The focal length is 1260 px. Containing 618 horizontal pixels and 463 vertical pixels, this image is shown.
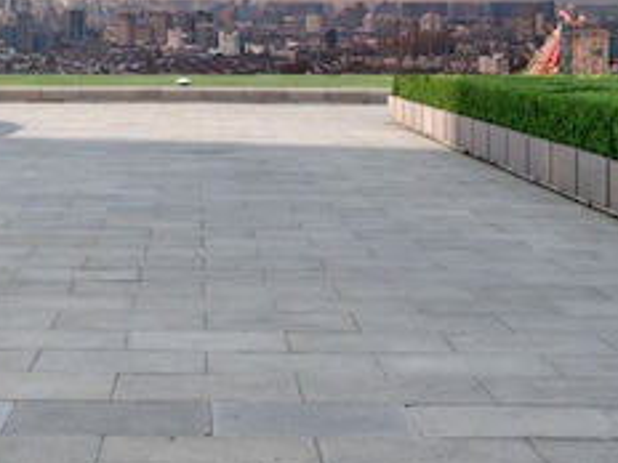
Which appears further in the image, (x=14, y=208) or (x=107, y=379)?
(x=14, y=208)

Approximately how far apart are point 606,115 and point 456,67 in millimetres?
25266

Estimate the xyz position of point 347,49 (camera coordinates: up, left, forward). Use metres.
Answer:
(8.09, -1.68, 56.06)

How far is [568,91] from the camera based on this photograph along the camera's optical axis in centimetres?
1896

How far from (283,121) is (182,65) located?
852 inches

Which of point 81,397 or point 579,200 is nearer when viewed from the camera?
point 81,397

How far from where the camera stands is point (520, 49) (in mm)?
47386

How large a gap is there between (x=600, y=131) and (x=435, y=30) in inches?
1375

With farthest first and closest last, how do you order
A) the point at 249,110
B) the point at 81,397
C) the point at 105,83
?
the point at 105,83
the point at 249,110
the point at 81,397

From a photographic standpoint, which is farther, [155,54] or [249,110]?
[155,54]

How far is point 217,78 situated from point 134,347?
39908mm

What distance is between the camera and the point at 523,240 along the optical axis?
13.2 meters

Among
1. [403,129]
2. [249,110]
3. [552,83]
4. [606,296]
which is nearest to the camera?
[606,296]

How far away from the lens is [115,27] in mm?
62764

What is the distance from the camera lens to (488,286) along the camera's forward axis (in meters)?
10.7

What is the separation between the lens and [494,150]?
21048 mm

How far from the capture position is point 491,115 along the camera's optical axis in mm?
21580

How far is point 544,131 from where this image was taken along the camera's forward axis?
60.5 feet

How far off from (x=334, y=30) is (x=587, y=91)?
44280 mm

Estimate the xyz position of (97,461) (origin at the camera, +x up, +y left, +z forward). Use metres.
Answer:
(-1.07, 0.98, 5.82)

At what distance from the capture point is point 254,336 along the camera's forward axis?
855 centimetres

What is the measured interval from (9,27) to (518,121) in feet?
142

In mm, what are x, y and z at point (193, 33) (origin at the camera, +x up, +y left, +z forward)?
(9632, 5601, 60538)
